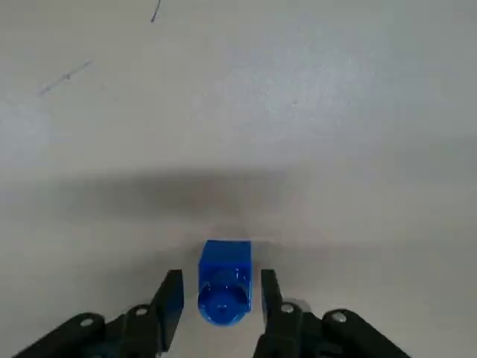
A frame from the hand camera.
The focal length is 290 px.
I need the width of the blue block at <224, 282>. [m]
Looks like 0.029 meters.
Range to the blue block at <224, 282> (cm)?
Maybe 14.8 centimeters.
